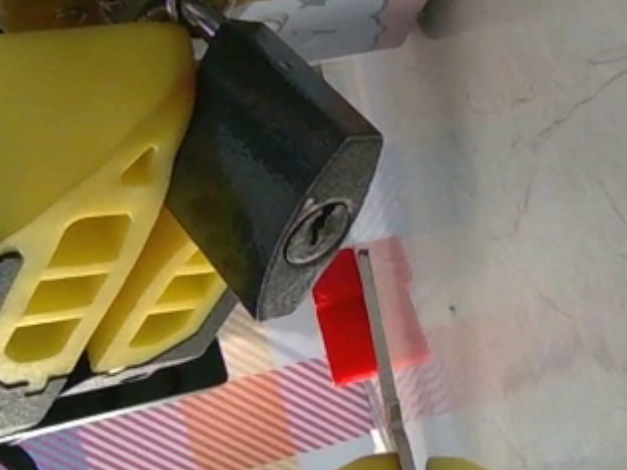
How far off is the spot at (269,391) from whoever took this picture? Roughly is fine. 28 inches.
farther from camera: the spot at (544,363) than the spot at (604,168)? Yes.
Give me the range from the camera to the spot at (566,261). Roughly is fine. 5 inches.
How much further from the lens than the spot at (534,186) is the spot at (466,224)? Roughly is fine. 2 inches.
